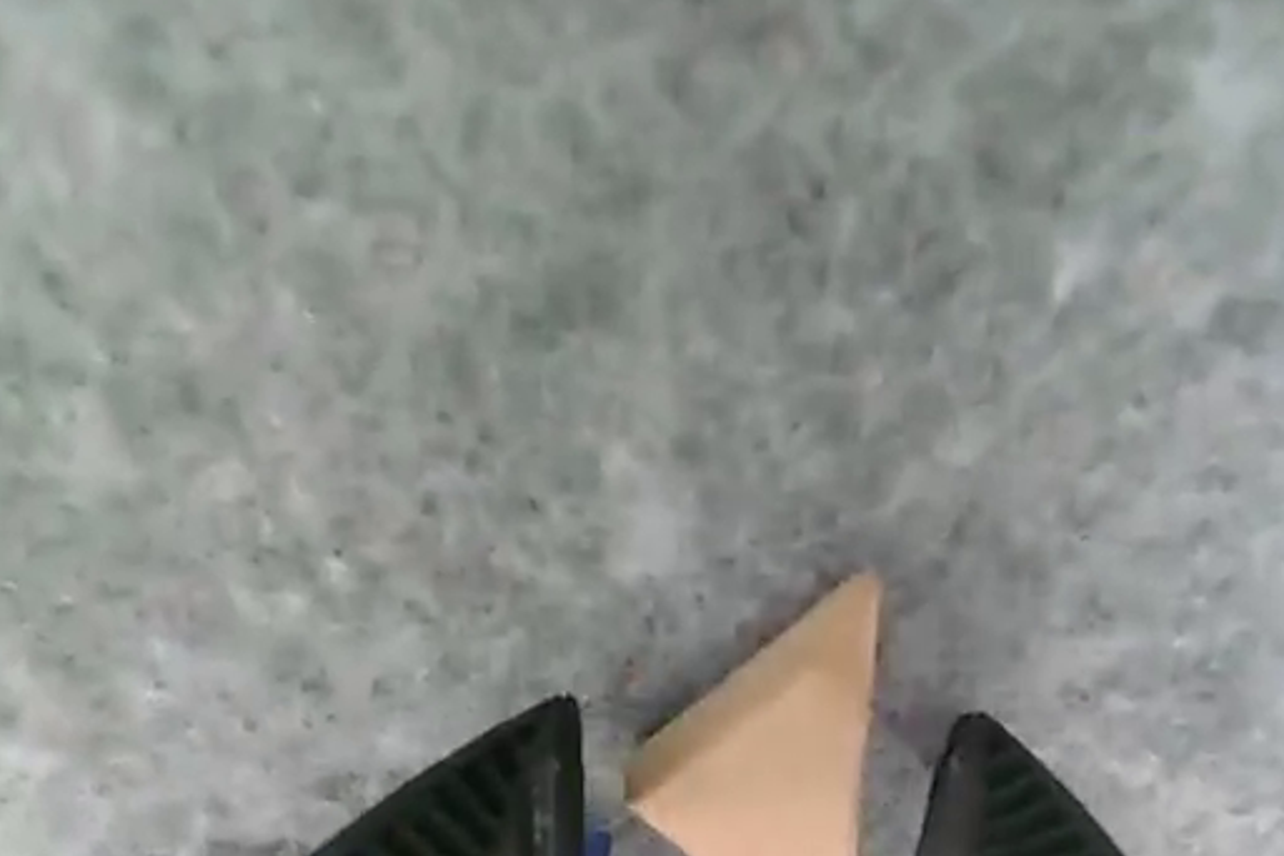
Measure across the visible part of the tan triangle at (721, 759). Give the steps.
Real size ≈ 2.3 cm
Edges: (641, 752), (858, 772)
Size in the image = √((858 − 641)² + (772 − 752)²) = 218 px
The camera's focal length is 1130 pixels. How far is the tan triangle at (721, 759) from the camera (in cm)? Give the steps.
Depth = focal length × real size / size in the image = 1130 × 2.3 / 218 = 11.9 cm
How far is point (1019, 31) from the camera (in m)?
0.10
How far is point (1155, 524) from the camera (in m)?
0.11
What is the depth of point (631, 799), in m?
0.12
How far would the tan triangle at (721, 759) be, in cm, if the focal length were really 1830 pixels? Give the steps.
Depth = focal length × real size / size in the image = 1830 × 2.3 / 218 = 19.3 cm
